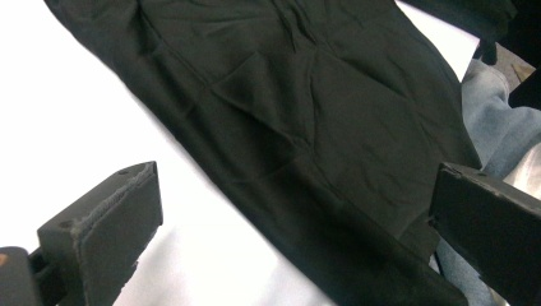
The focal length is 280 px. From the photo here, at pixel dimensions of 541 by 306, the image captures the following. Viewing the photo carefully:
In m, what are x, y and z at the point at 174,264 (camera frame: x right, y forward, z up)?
(-0.036, 0.102, -0.041)

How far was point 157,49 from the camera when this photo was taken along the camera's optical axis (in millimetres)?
138

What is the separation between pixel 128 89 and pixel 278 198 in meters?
0.086

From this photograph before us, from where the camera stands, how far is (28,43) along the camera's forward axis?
0.126 metres

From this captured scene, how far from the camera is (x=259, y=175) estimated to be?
12.4 centimetres

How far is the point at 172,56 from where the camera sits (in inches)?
5.41

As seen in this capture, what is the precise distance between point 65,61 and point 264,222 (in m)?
0.117

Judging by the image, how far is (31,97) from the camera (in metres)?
0.115

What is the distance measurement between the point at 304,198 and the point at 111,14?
13.3cm

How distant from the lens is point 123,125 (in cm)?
12.0

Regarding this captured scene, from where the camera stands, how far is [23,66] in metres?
0.120

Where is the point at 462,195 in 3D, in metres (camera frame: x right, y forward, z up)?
(0.054, 0.077, -0.012)

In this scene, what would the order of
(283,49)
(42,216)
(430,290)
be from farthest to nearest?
1. (283,49)
2. (430,290)
3. (42,216)

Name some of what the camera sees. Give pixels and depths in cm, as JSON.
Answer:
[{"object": "black garment", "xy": [319, 128], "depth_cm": 14.1}]

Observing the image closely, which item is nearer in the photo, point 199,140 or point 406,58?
point 199,140

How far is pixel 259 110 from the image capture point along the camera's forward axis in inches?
5.27

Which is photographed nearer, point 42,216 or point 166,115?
point 42,216

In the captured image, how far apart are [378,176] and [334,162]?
0.080ft
